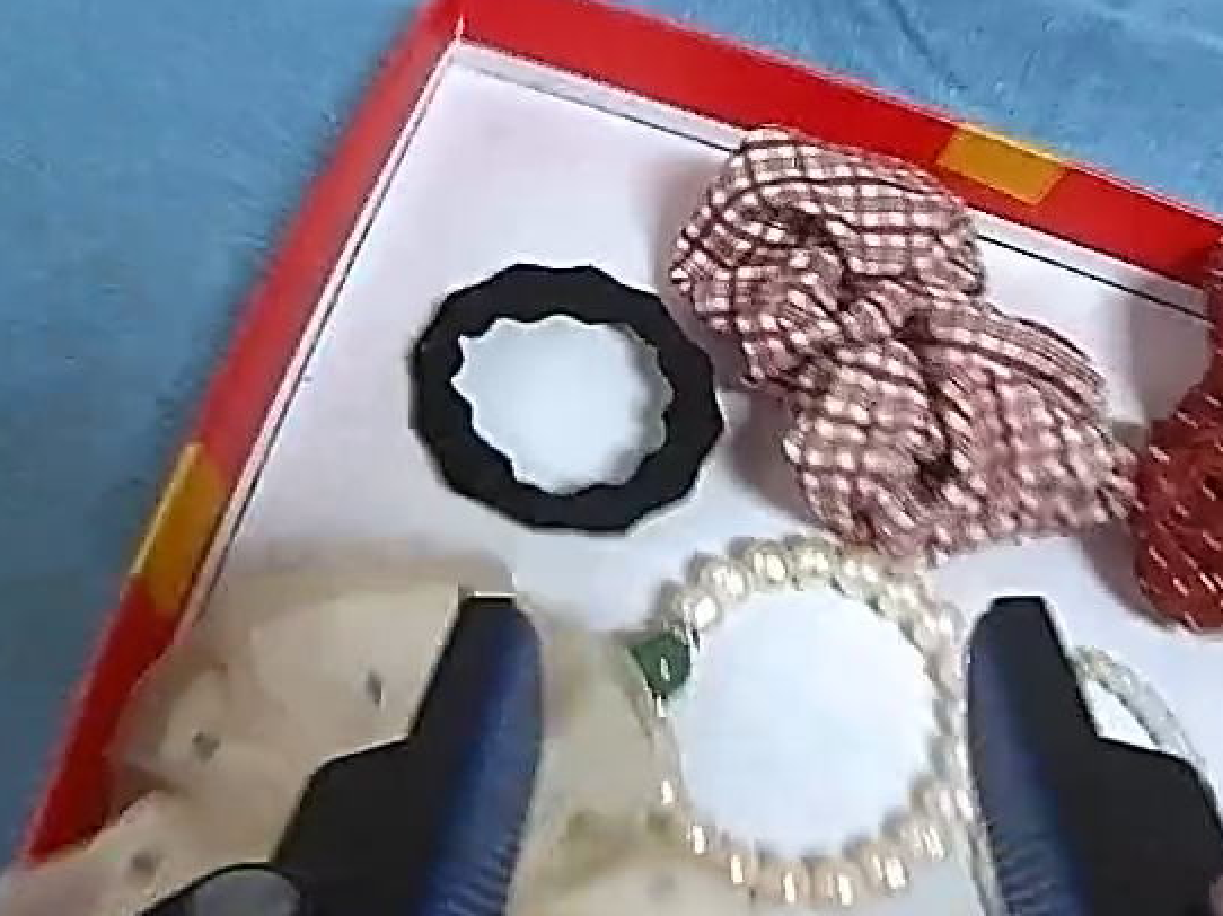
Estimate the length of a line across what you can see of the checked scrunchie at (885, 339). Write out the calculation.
Actual span ~ 9.0 cm
Edges: (764, 131), (1014, 541)
Span in pixels = sqrt((1014 - 764)**2 + (541 - 131)**2) = 480 px
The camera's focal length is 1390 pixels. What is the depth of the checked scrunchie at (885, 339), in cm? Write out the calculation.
Depth = focal length * actual span / span in pixels = 1390 * 9.0 / 480 = 26.1 cm
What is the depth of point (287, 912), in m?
0.075
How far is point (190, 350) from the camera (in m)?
0.245
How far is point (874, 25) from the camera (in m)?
0.342
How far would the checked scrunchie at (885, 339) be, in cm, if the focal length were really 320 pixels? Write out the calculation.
Depth = focal length * actual span / span in pixels = 320 * 9.0 / 480 = 6.0 cm
